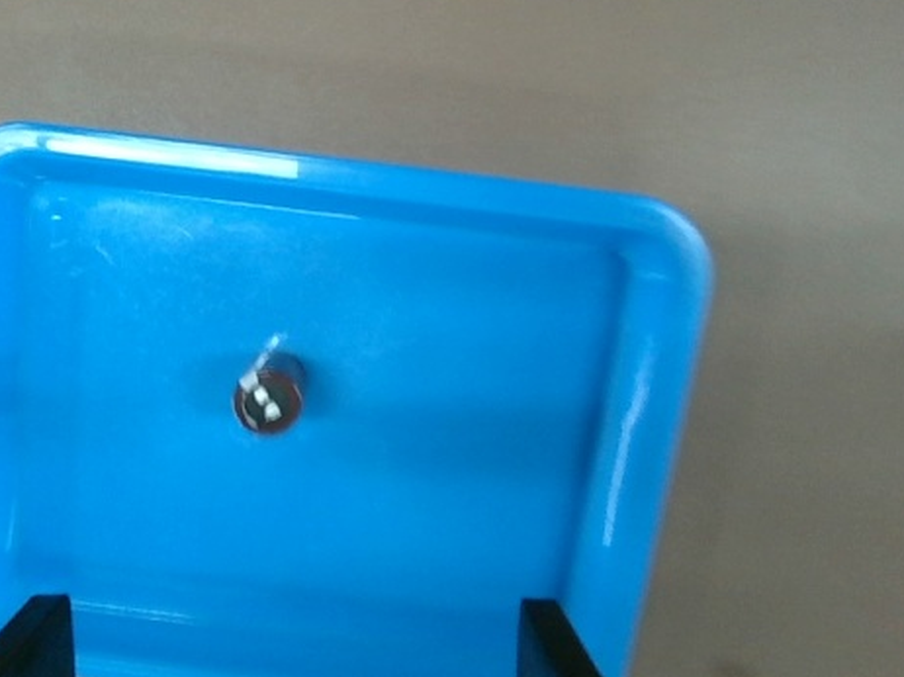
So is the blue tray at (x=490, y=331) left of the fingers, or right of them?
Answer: Confirmed: right.
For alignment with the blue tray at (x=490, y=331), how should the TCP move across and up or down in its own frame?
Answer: Shift 0.08 meters to the right and 0.06 meters up.
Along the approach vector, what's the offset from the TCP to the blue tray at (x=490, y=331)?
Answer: Estimated 0.20 meters.
